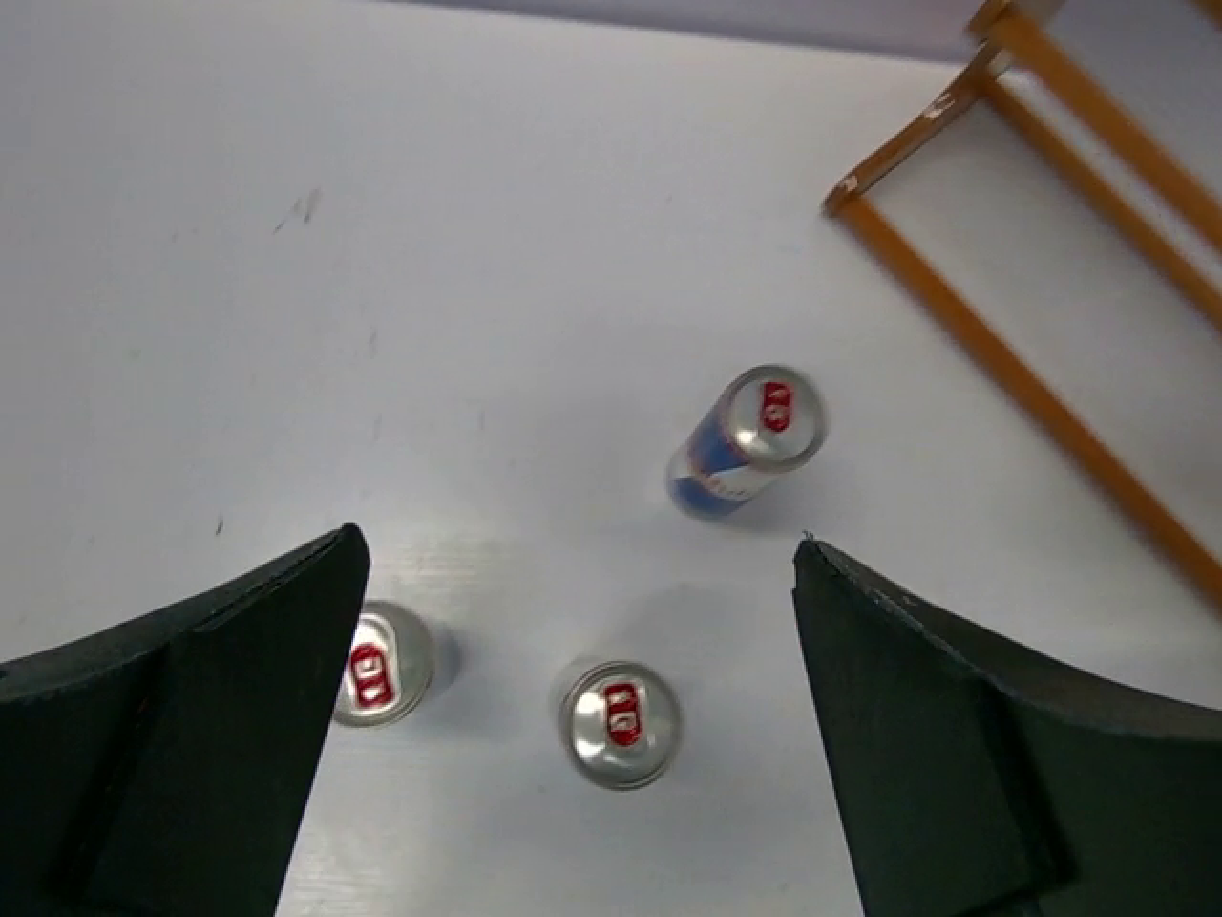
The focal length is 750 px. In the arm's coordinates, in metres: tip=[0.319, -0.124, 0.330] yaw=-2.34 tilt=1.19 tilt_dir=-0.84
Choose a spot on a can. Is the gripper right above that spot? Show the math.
Can: pixel (766, 425)
Spot straight below the gripper: (510, 644)
Error right in the image ≈ 0.108 m
Error up in the image ≈ 0.095 m
Image right, in the arm's axes = (cos(yaw), sin(yaw)) = (cos(-2.34), sin(-2.34)) = (-0.696, -0.718)
Image up, in the arm's axes = (-sin(yaw), cos(yaw)) = (0.718, -0.696)
Move = error right × image right + error up × image up = 0.108 × (-0.696, -0.718) + 0.095 × (0.718, -0.696) = (-0.007, -0.144) m
New position = tip + move = (0.319, -0.124) + (-0.007, -0.144) = (0.312, -0.268) m
Distance to move = √((-0.007)² + (-0.144)²) = 0.144 m
Lined up (within 0.02 m)? 0.144 ≥ 0.02, so no
